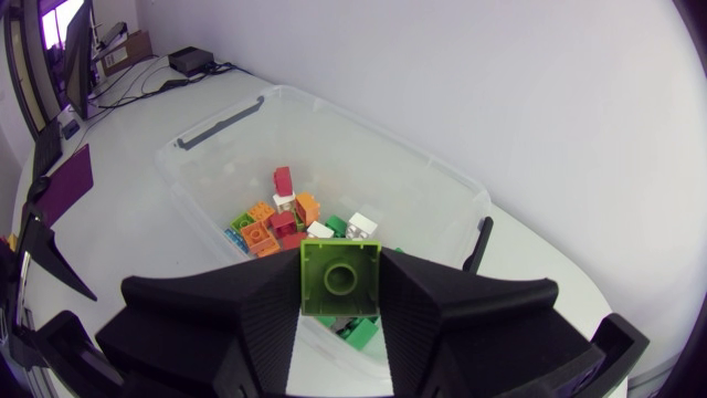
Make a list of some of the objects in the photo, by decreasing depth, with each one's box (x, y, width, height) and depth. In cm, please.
red toy block: [273, 167, 20, 30]; 34.6 cm
white toy block: [273, 192, 23, 21]; 34.4 cm
orange toy block: [247, 201, 28, 27]; 34.2 cm
white toy block: [307, 221, 28, 18]; 32.8 cm
orange toy block: [295, 192, 25, 35]; 32.4 cm
red toy block: [270, 211, 26, 28]; 32.0 cm
red toy block: [282, 232, 25, 18]; 31.1 cm
white toy block: [346, 212, 32, 27]; 30.2 cm
orange toy block: [241, 222, 36, 31]; 29.9 cm
clear plastic bin: [156, 86, 334, 292]; 27.7 cm

